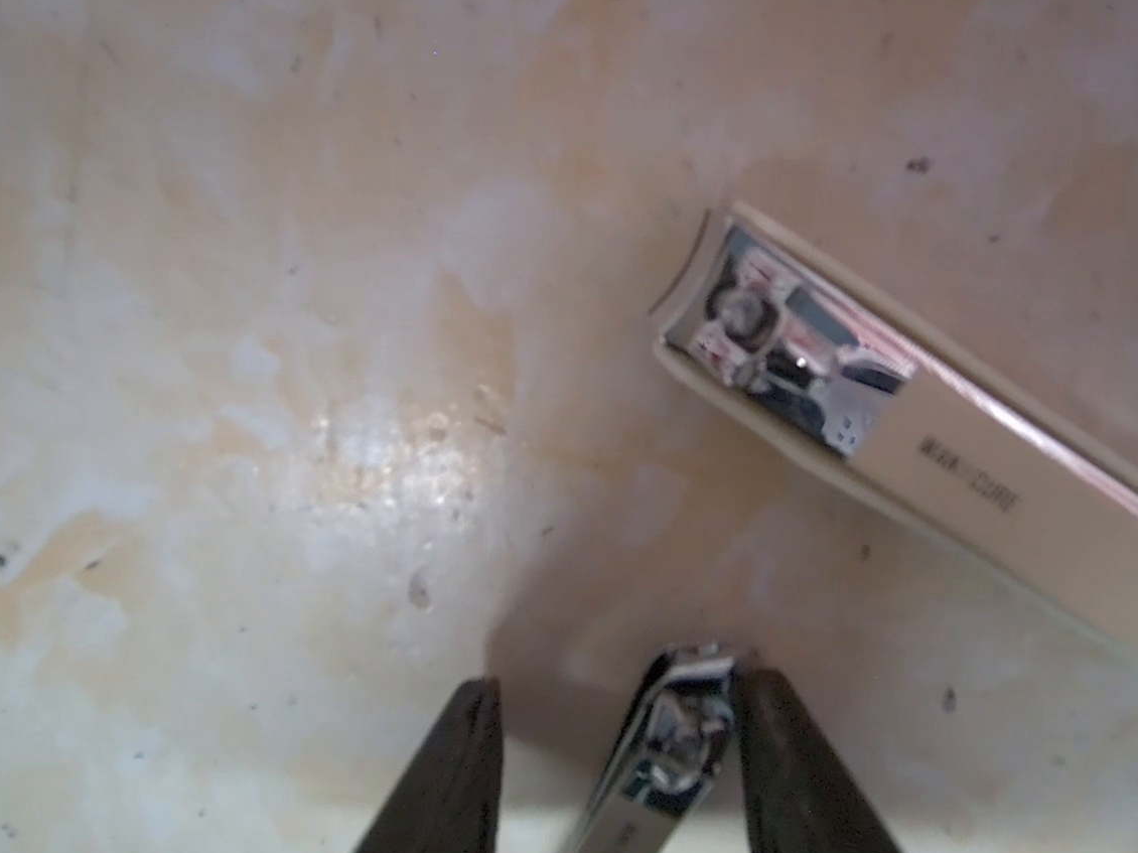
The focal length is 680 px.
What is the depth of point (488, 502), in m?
0.09
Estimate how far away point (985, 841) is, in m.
0.10
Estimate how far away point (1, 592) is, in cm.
10.2
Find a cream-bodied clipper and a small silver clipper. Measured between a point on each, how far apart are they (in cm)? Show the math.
Cream-bodied clipper: pixel (988, 446), depth ≈ 7.4 cm
Small silver clipper: pixel (661, 768), depth ≈ 9.3 cm
Gap across the image ≈ 5.5 cm
Depth gap = 9.3 - 7.4 = 1.9 cm
Distance = √(gap across the image² + depth gap²) = √(5.5² + 1.9²) = 5.8 cm
